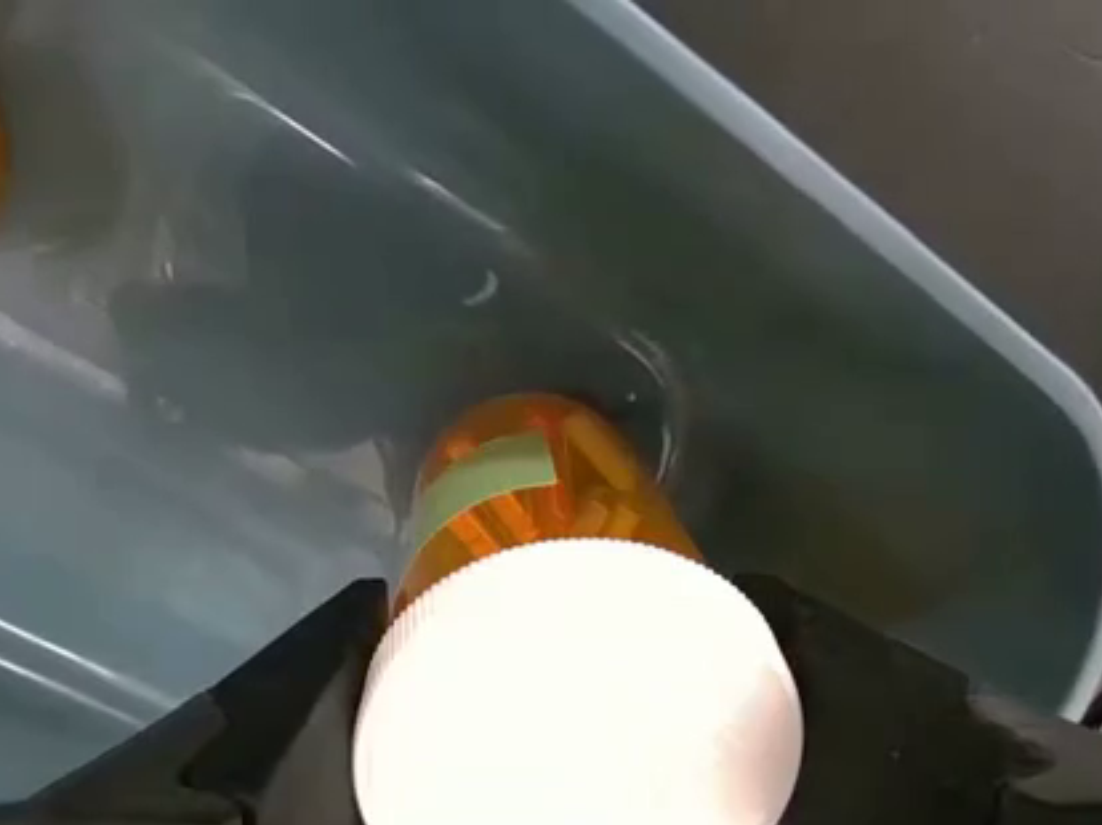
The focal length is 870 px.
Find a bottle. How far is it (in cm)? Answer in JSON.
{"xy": [581, 730], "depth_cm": 8.3}
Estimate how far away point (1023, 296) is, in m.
0.16
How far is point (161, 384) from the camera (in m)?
0.15
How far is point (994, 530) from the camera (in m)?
0.10
